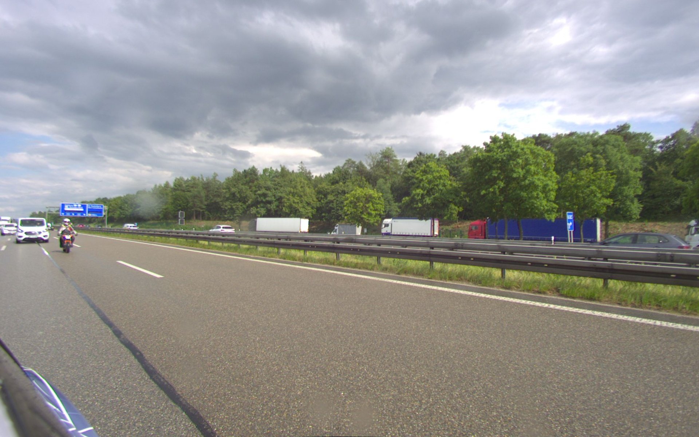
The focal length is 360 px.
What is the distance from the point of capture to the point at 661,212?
6015cm

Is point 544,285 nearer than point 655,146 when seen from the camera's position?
Yes

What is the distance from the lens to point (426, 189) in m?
41.0

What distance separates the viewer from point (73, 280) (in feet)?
32.0

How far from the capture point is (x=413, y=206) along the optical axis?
4202cm

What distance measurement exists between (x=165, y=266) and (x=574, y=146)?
5890cm

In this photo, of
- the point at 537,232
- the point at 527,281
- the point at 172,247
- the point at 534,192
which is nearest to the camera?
the point at 527,281

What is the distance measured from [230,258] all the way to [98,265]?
4.69 metres

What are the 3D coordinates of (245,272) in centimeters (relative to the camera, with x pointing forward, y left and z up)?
(1086, 293, -160)

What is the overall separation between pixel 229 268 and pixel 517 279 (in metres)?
8.44

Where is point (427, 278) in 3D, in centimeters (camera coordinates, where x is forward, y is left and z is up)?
(916, -210, -149)

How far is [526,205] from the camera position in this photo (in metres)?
34.2

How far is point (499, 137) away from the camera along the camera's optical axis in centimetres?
3643

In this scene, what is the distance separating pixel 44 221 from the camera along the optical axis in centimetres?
3087

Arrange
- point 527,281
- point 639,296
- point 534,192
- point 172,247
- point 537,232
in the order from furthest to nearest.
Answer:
point 537,232 > point 534,192 > point 172,247 > point 527,281 > point 639,296

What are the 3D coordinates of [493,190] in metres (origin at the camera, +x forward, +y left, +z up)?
(34.51, -14.24, 2.50)

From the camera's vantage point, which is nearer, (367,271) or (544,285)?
(544,285)

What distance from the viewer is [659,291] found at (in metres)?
6.33

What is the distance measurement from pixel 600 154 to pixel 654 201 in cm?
1802

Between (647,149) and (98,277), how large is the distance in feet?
276

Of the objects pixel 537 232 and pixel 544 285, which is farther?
pixel 537 232

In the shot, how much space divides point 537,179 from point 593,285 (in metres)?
30.0

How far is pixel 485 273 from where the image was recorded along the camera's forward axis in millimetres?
9058
